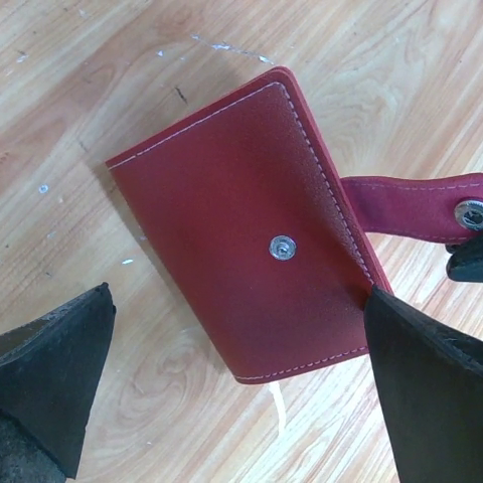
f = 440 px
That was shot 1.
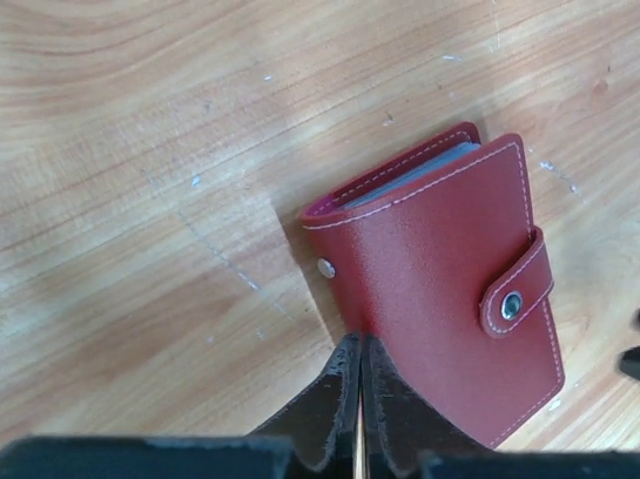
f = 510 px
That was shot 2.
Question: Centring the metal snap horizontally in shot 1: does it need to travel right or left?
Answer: Left

